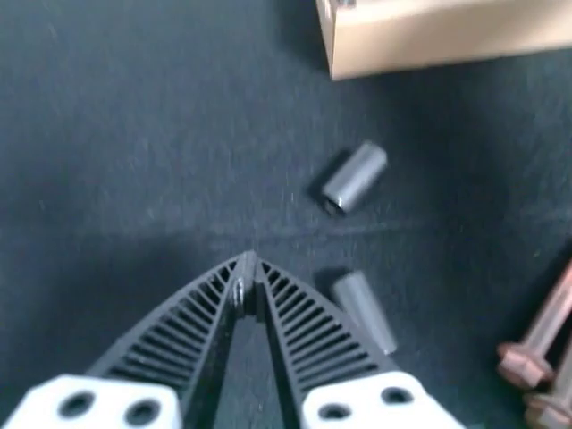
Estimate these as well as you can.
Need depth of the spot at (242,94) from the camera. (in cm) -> The camera is 21.7 cm from the spot at (242,94).
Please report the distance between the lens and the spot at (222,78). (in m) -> 0.221 m.
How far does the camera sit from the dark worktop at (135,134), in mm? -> Somewhere near 209 mm.
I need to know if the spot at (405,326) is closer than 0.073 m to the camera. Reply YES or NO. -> NO.
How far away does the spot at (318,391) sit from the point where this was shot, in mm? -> I'd estimate 77 mm.
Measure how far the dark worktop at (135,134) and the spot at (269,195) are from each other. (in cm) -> The distance is about 7.7 cm.
